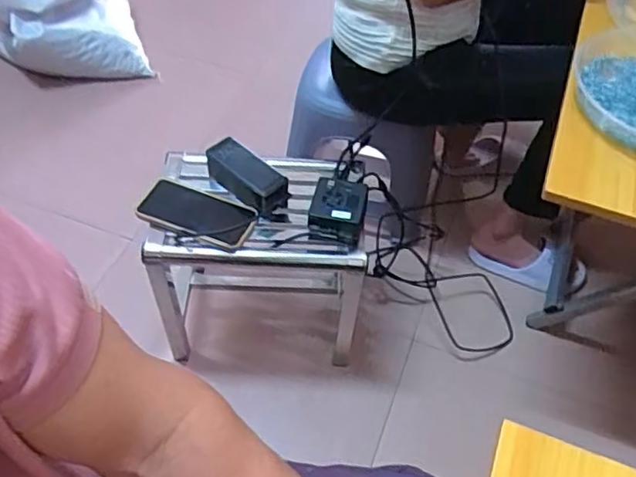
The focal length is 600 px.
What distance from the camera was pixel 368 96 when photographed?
0.91 m

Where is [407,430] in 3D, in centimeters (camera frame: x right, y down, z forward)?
(14.7, 31.3, 98.6)

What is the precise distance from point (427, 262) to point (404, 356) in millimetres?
214

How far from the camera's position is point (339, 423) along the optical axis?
972 mm

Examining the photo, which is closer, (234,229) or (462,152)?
(234,229)

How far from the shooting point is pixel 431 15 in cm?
77.2

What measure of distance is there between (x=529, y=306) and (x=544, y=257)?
9.5cm

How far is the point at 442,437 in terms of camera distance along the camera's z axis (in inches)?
38.34

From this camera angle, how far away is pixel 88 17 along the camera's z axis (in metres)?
1.16

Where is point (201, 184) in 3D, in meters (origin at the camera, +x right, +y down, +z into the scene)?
(-0.162, -0.075, 0.845)

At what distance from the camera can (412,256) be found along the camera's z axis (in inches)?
45.86

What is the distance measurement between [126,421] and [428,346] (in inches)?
30.86

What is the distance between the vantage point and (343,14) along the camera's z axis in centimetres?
82.3

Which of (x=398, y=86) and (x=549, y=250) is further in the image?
(x=549, y=250)

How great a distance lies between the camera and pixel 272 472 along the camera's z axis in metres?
0.37

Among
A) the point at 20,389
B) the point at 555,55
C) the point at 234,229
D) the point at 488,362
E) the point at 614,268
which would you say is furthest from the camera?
the point at 614,268

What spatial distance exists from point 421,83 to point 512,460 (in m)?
0.52

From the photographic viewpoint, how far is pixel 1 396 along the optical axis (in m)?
0.28

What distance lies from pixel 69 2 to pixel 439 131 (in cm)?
73.3

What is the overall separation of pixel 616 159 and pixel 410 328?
0.47m

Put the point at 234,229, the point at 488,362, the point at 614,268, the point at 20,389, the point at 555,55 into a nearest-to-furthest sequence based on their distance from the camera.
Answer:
1. the point at 20,389
2. the point at 234,229
3. the point at 555,55
4. the point at 488,362
5. the point at 614,268

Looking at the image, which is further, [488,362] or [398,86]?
[488,362]

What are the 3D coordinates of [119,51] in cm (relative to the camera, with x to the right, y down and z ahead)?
(-39.4, -37.1, 120.0)
